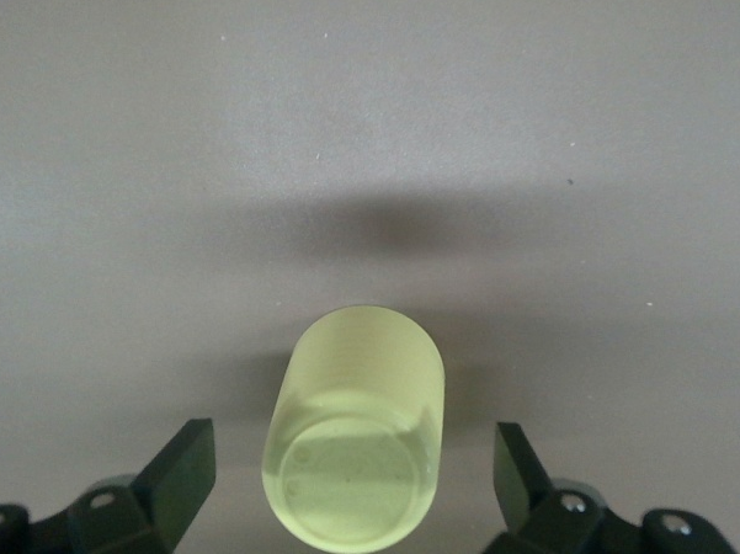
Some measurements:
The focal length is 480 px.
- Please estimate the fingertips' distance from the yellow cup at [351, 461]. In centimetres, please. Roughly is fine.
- Approx. 2 centimetres.
